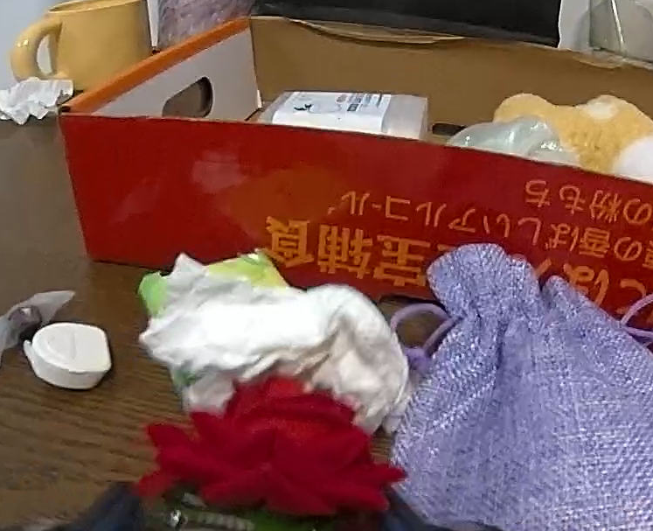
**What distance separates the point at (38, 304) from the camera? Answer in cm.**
approx. 24.3 cm

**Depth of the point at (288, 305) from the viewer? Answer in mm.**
approx. 139 mm

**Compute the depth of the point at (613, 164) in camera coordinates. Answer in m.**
approx. 0.310 m

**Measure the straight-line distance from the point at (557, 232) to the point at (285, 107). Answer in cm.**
approx. 17.3 cm

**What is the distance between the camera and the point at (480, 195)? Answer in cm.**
approx. 21.9 cm

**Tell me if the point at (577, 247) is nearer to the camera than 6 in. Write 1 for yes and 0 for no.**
0

